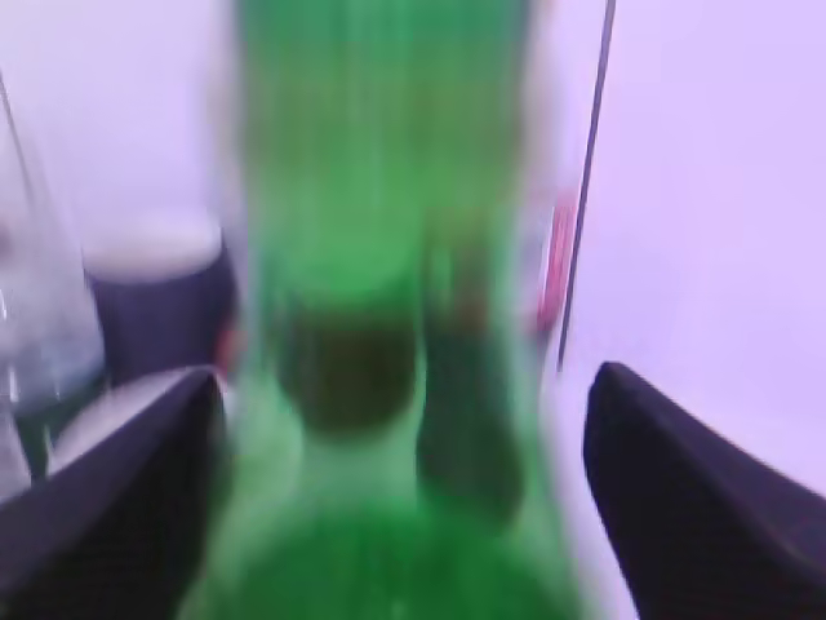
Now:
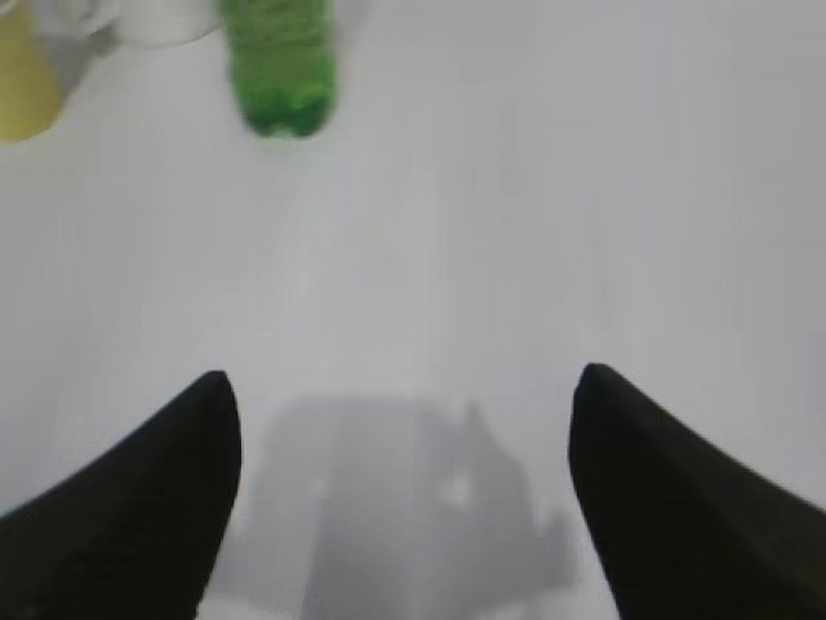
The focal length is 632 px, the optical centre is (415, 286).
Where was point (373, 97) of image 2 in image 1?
out of view
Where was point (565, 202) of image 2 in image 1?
out of view
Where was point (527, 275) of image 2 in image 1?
out of view
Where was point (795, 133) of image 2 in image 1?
out of view
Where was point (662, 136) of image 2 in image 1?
out of view
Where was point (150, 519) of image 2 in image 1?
on the gripper
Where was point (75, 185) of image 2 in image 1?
out of view
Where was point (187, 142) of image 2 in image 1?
out of view
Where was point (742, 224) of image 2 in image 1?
out of view
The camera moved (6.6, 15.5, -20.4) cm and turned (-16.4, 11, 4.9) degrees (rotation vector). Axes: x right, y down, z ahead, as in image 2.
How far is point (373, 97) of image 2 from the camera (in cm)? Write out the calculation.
Same point in image 1: out of view, so can't triangulate
Depth ≈ 35.5 cm
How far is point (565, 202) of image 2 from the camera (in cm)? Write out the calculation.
Same point in image 1: out of view, so can't triangulate
Depth ≈ 32.0 cm
